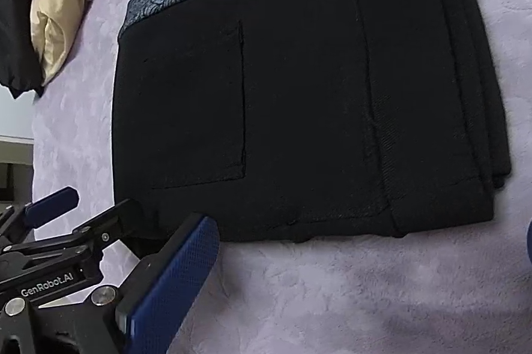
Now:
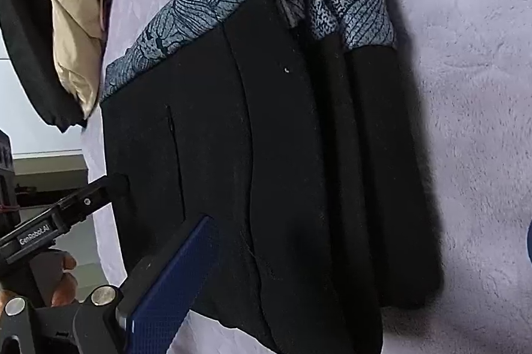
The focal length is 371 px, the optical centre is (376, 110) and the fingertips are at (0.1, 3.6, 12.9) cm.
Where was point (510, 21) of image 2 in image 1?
out of view
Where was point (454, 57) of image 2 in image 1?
[513, 3]
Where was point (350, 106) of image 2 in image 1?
[462, 12]
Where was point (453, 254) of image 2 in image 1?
[520, 143]
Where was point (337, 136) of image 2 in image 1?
[456, 30]
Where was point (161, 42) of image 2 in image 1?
out of view
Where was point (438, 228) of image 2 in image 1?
[507, 124]
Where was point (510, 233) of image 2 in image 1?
out of view
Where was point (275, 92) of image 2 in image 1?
out of view
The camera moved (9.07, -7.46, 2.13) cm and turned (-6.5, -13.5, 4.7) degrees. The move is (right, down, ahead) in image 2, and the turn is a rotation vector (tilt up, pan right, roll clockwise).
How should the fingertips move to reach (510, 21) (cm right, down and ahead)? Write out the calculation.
Match in image 1: out of view, so can't triangulate
Depth ≈ 13.6 cm
Right of the camera ≈ 5.3 cm
Down from the camera ≈ -3.5 cm
From the fingertips = (right, down, depth) - fingertips = (5.3, -3.5, 13.6) - (0.1, 3.6, 12.9) = (5.2, -7.1, 0.7) cm
Is that point where the fingertips would close? no
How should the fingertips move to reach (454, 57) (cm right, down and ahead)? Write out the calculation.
Match in image 1: (513, 3)
Lens distortion: too large to triangulate
Depth ≈ 15.1 cm
Right of the camera = (x - centre x) × depth / focal length = (454 - 376) × 15.1 / 371 = 3.2 cm
Down from the camera = (y - centre y) × depth / focal length = (57 - 110) × 15.1 / 371 = -2.2 cm
From the fingertips = (right, down, depth) - fingertips = (3.2, -2.2, 15.1) - (0.1, 3.6, 12.9) = (3.1, -5.8, 2.2) cm
Is that point where the fingertips would close? no
